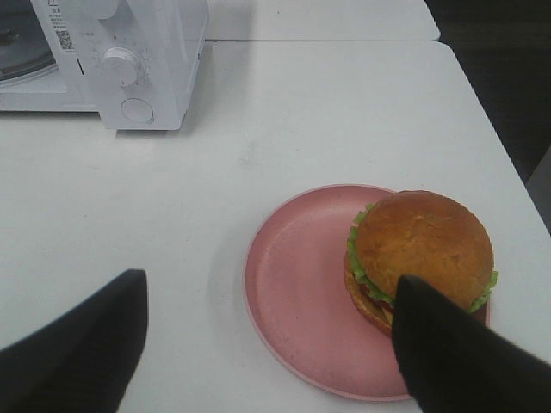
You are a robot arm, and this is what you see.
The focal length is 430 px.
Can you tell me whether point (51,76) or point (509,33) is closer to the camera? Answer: Point (51,76)
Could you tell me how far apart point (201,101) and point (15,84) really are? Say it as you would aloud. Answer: Twenty-two centimetres
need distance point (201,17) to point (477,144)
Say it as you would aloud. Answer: Forty-two centimetres
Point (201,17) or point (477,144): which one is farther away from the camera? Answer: Point (201,17)
